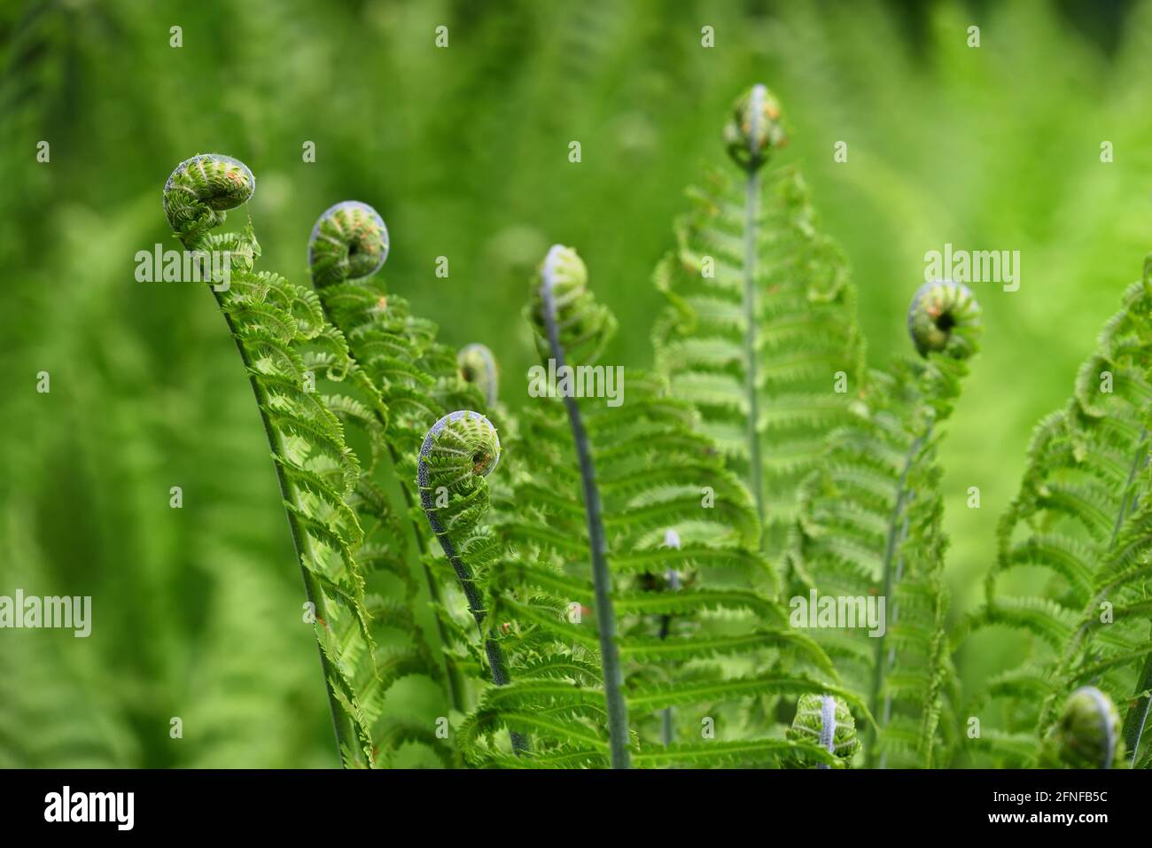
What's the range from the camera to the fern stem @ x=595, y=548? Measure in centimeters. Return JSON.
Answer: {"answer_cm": 85.6}
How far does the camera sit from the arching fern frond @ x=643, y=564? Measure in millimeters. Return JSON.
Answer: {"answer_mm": 866}
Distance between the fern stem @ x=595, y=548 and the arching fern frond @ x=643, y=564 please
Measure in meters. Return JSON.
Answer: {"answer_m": 0.025}
